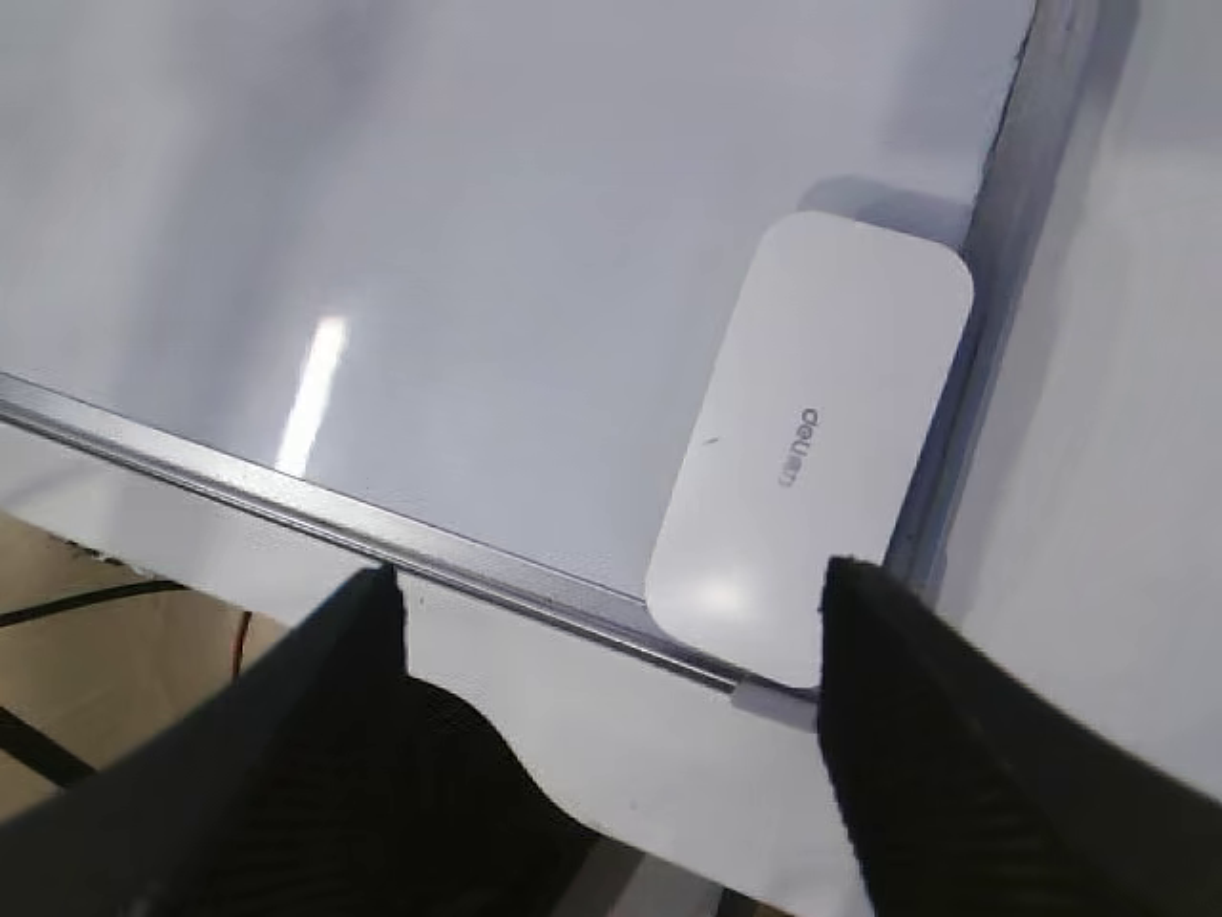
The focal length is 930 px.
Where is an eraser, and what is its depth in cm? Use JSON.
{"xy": [814, 447], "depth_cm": 25.4}
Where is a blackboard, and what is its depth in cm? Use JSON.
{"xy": [533, 230], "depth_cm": 31.8}
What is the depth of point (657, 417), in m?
0.30
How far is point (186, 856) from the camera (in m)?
0.06
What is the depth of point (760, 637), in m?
0.26
